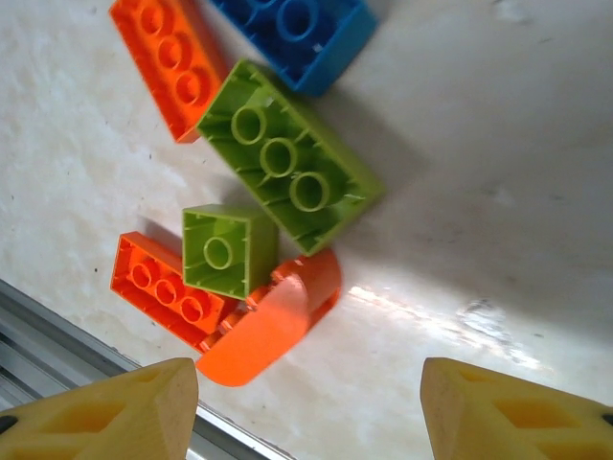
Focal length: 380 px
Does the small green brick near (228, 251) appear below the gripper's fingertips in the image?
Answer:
no
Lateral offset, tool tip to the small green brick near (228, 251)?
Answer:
left by 3.1 centimetres
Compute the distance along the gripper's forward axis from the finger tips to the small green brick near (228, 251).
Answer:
roughly 6.2 centimetres
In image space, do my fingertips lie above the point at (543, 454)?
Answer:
yes
